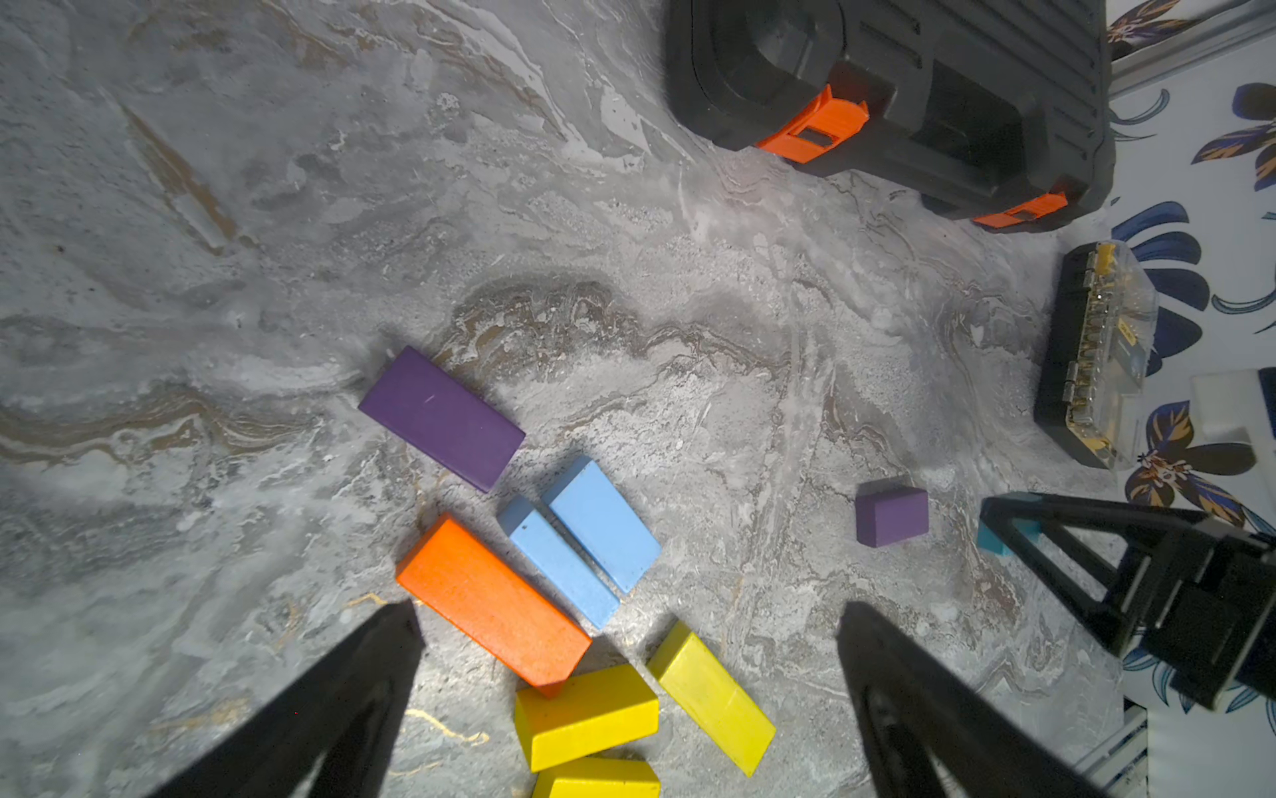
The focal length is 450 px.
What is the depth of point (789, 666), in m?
0.282
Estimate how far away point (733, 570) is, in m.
0.264
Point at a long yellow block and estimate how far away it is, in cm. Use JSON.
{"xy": [688, 671], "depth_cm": 23.3}
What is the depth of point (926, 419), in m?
0.354
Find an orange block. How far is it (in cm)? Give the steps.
Pixel: (454, 574)
Edge pixels: (417, 544), (572, 672)
Size in the image = √((572 − 417)² + (672 − 544)²) = 201 px
True size ≈ 8.9 cm
Distance from the camera = focal length × true size / size in the image = 450 × 8.9 / 201 = 19.9 cm
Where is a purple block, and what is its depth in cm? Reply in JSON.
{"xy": [419, 403], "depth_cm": 17.7}
